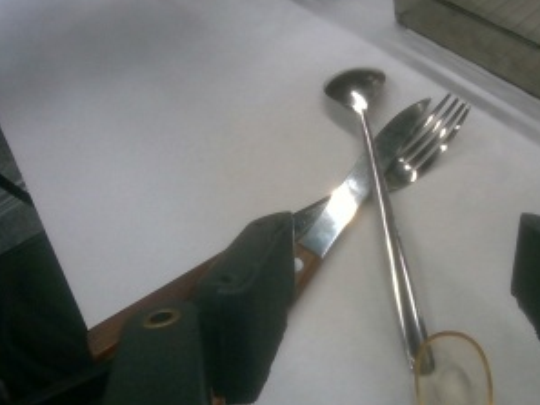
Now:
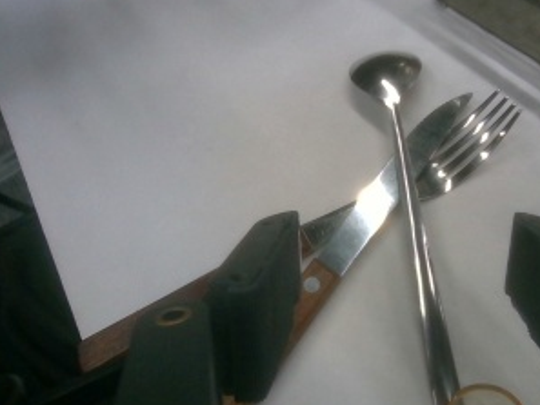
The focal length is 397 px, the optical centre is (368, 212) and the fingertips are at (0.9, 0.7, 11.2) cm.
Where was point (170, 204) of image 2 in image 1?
[167, 208]
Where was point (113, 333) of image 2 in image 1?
[118, 319]
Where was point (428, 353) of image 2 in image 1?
[402, 323]
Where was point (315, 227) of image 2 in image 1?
[297, 219]
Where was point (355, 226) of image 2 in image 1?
[332, 214]
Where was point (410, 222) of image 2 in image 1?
[381, 209]
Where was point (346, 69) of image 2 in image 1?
[320, 84]
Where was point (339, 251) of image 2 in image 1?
[319, 236]
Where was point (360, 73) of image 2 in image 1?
[333, 86]
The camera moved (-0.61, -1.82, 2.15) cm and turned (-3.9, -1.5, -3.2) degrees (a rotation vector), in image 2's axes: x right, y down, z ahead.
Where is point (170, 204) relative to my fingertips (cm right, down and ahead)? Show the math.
Match in image 1: (167, 208)
Lens distortion: small
Corrected for the turn = (167, 208) rotated by (3.9, 1.5, 3.2) degrees = (180, 170)
Parallax in y = 170 - 204 = -34 px
Pixels from centre = 170 - 212 = -42 px
Depth = (focal length × move down - pixels from centre × move ahead) / parallax = (397 × (-1.82) - (-42) × 2.15) / (-34) = (-722.54 - (-90.3)) / (-34) = -632.24 / (-34) = 18.6 cm
Right of the camera = (x - centre x) × depth / focal length = (170 - 368) × 18.6 / 397 = -9.3 cm
Down from the camera = (y - centre y) × depth / focal length = (204 - 212) × 18.6 / 397 = -0.4 cm
From the fingertips = (right, down, depth) - fingertips = (-9.3, -0.4, 18.6) - (0.9, 0.7, 11.2) = (-10.2, -1.1, 7.4) cm
Between the fingers? no
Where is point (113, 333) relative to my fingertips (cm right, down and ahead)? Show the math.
Match in image 1: (118, 319)
Lens distortion: small
Corrected for the turn = (118, 319) rotated by (3.9, 1.5, 3.2) degrees = (131, 276)
Parallax in y = 276 - 333 = -57 px
Pixels from centre = 276 - 212 = 64 px
Depth = (focal length × move down - pixels from centre × move ahead) / parallax = (397 × (-1.82) - 64 × 2.15) / (-57) = (-722.54 - 137.6) / (-57) = -860.14 / (-57) = 15.1 cm
Right of the camera = (x - centre x) × depth / focal length = (113 - 368) × 15.1 / 397 = -9.7 cm
Down from the camera = (y - centre y) × depth / focal length = (333 - 212) × 15.1 / 397 = 4.6 cm
From the fingertips = (right, down, depth) - fingertips = (-9.7, 4.6, 15.1) - (0.9, 0.7, 11.2) = (-10.6, 3.9, 3.9) cm
Between the fingers? no
